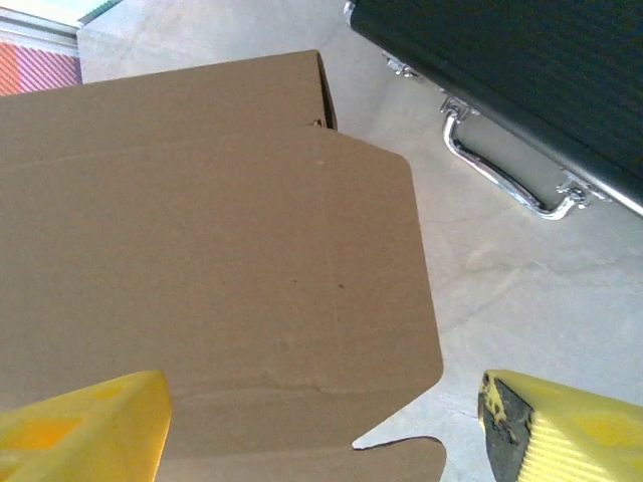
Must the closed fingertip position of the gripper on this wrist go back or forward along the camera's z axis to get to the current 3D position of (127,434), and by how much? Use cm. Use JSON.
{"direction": "back", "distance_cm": 1.7}

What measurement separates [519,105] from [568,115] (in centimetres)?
2.5

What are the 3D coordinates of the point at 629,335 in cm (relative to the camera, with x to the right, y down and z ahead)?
(20.3, 6.1, 25.4)

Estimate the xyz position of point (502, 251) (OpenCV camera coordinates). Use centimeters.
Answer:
(13.9, 0.7, 29.4)

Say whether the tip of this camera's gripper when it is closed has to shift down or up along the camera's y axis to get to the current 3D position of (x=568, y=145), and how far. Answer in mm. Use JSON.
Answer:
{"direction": "up", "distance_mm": 86}

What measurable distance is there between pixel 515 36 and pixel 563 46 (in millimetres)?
24

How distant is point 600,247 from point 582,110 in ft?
0.342

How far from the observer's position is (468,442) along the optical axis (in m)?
0.334

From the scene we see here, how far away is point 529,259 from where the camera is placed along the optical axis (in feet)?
0.930

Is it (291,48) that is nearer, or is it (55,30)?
(291,48)

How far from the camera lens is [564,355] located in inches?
10.99

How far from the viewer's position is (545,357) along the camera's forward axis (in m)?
0.287

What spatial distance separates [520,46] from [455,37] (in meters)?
0.038

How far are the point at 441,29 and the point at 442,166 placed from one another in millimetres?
105

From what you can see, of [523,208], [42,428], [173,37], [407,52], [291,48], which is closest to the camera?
[42,428]

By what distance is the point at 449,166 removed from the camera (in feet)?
1.014

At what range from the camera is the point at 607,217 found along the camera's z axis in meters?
0.252

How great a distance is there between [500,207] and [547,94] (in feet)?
0.326

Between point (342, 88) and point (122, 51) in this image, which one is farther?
point (122, 51)

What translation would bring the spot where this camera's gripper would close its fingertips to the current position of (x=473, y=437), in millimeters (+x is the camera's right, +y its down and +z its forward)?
(131, 130, 238)

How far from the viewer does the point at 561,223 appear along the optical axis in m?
0.268

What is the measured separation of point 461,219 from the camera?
1.016 feet

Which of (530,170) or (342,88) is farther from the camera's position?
(342,88)

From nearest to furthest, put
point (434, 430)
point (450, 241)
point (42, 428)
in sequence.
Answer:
1. point (42, 428)
2. point (450, 241)
3. point (434, 430)

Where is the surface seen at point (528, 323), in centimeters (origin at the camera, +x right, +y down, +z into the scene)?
(15.7, 6.0, 29.1)

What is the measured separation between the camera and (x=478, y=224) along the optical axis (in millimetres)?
302

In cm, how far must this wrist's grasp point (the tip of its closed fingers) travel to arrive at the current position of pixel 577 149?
19.3
